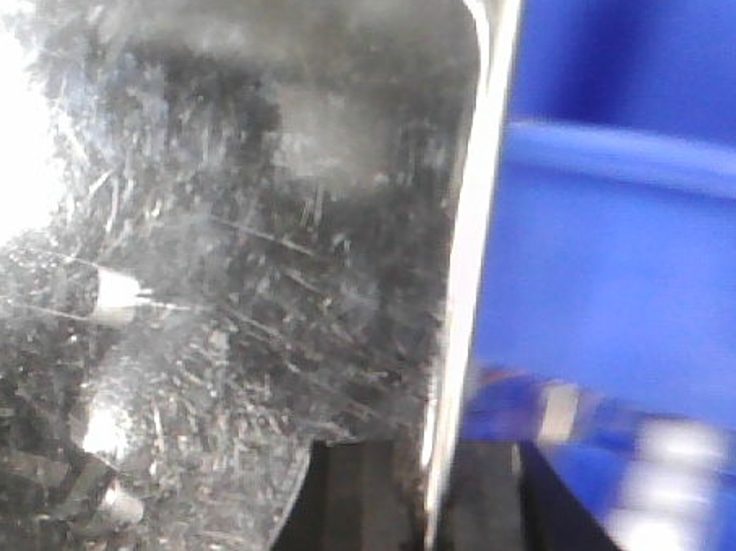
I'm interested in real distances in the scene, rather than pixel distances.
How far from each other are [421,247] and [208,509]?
0.06 meters

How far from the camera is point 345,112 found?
6.25 inches

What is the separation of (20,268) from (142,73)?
2.04 inches

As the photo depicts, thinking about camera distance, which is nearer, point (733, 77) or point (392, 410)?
point (392, 410)

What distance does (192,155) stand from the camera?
0.559 feet

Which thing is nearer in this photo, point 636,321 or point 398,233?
point 398,233

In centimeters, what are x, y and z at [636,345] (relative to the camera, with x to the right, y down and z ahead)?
(13.5, 3.5, 40.0)

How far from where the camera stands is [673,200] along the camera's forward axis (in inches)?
12.99

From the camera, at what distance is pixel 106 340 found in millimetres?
172

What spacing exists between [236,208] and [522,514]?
0.09 meters

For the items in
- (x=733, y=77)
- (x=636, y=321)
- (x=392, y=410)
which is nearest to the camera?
(x=392, y=410)

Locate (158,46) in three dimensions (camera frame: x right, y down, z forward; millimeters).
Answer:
(-45, -49, 176)

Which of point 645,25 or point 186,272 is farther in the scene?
point 645,25

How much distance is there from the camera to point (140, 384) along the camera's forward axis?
0.540ft

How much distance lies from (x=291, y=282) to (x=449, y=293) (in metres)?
0.03

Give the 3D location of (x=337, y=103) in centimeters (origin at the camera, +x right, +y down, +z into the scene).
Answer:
(-0.6, -3.4, 16.0)

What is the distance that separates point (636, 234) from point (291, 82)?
229 millimetres

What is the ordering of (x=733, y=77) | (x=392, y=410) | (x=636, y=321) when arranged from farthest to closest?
(x=733, y=77)
(x=636, y=321)
(x=392, y=410)

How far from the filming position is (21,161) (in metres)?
0.19

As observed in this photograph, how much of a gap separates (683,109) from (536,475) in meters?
0.58

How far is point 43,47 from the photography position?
18.9 centimetres

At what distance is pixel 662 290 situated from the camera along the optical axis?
0.36 m

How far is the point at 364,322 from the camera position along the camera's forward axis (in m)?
0.15
